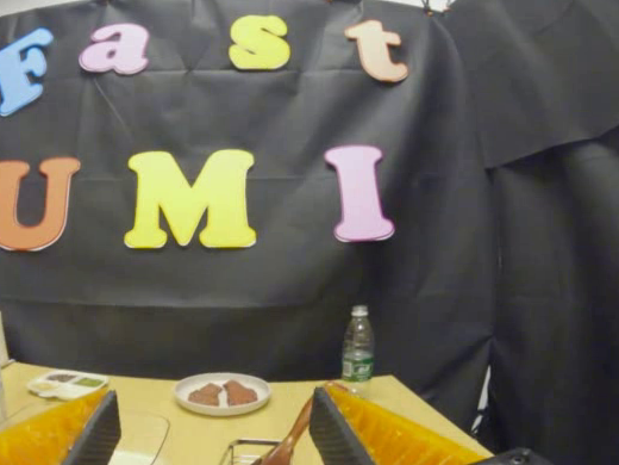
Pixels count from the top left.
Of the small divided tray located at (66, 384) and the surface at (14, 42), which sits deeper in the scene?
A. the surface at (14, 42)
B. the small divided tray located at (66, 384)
A
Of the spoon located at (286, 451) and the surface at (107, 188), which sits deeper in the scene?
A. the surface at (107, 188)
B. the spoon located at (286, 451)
A
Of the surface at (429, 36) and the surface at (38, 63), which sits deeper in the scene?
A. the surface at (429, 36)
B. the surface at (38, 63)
A
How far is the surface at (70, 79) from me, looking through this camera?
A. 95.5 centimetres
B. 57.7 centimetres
A
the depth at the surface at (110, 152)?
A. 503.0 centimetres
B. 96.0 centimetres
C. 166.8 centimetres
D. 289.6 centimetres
B
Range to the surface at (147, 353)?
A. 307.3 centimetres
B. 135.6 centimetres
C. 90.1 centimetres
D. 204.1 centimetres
C
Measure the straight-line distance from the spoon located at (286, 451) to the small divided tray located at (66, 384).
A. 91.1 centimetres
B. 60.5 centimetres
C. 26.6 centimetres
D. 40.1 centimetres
B
